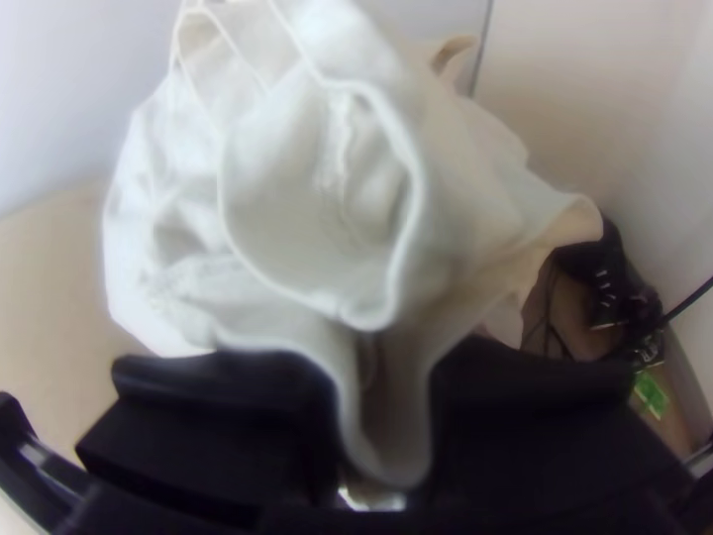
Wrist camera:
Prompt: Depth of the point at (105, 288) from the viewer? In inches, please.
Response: ~9.9 inches

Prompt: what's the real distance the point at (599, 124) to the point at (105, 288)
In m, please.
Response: ~1.129 meters

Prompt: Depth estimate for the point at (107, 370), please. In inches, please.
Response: ~8.4 inches

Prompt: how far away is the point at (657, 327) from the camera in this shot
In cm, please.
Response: ~98.0 centimeters

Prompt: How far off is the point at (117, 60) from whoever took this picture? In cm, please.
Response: ~30.8 centimeters

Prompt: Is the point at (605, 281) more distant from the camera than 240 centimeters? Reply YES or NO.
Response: NO

